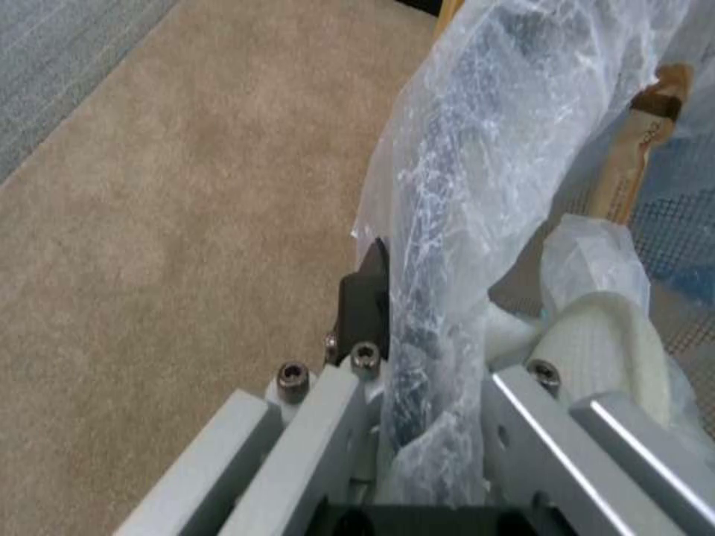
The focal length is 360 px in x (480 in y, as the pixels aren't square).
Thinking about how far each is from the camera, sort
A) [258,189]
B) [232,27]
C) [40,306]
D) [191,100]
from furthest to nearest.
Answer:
1. [232,27]
2. [191,100]
3. [258,189]
4. [40,306]

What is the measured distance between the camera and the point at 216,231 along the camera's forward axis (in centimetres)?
51.1

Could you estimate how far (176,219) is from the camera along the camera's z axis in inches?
20.04

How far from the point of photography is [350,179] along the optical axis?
0.601 metres

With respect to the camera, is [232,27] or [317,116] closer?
[317,116]

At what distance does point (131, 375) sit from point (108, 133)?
321mm

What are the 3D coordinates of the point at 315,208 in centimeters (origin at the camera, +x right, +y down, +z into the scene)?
(-6.2, -7.1, 56.1)

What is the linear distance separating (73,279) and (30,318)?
5.1 centimetres

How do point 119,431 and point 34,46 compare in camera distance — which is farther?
point 34,46

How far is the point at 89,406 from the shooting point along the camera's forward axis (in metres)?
0.382

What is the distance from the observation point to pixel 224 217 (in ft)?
1.720

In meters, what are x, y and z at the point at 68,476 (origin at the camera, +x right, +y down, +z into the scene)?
(-0.282, 0.152, 0.352)

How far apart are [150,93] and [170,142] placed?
0.337 feet

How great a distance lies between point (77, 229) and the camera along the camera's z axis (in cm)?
47.5

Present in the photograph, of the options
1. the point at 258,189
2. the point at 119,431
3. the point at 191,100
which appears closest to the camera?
the point at 119,431

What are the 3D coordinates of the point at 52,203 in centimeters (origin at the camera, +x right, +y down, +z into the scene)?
(-41.0, -6.7, 48.7)

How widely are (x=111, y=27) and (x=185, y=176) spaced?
358mm

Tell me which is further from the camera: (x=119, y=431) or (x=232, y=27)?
(x=232, y=27)

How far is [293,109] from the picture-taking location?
0.659 meters

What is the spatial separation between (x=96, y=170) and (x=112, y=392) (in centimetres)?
27.0

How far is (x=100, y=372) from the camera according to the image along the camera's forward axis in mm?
400

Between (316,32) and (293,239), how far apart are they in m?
0.447

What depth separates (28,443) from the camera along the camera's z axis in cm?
35.8
